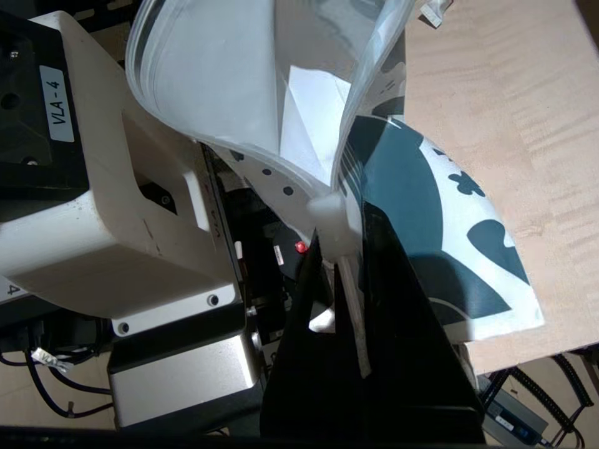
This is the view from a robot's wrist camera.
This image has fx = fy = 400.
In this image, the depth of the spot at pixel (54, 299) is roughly 10.7 inches.
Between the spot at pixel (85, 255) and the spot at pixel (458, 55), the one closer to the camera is the spot at pixel (85, 255).
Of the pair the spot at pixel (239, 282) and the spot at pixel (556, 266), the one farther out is the spot at pixel (239, 282).
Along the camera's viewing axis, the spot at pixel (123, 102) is 10.7 inches out.
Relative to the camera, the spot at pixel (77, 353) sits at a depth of 16.8 inches.
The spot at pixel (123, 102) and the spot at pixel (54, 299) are 5.5 inches apart.
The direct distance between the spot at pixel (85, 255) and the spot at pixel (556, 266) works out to 11.8 inches.
